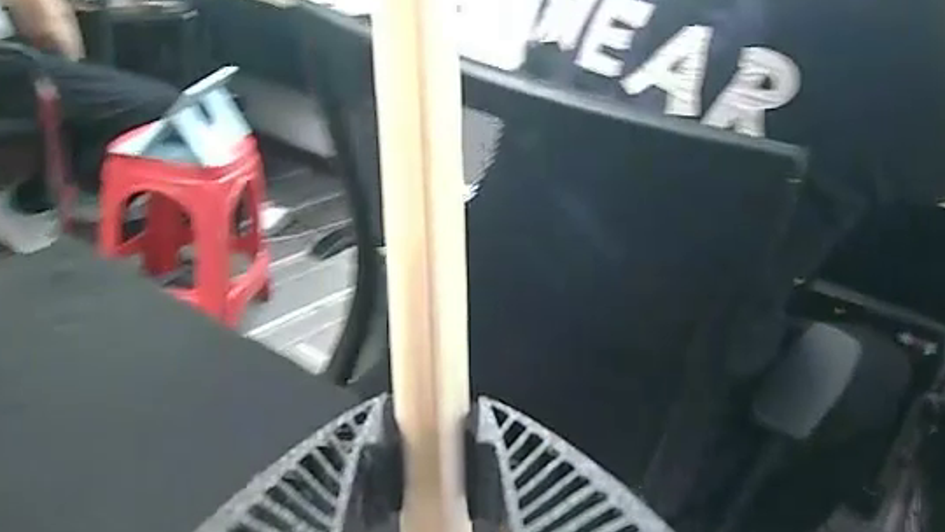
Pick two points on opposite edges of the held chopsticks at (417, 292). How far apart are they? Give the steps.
Real size ~ 1.2 cm
Opposite edges: (388, 293), (465, 291)
Size in pixels = sqrt((465 - 388)**2 + (293 - 291)**2) = 77 px
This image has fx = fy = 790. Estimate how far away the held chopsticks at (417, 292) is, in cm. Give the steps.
Depth = focal length * real size / size in pixels = 790 * 1.2 / 77 = 12.3 cm
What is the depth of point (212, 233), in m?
1.546
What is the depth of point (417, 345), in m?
0.127
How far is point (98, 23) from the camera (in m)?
1.778
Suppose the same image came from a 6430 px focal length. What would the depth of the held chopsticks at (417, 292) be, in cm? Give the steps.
Depth = focal length * real size / size in pixels = 6430 * 1.2 / 77 = 100.2 cm
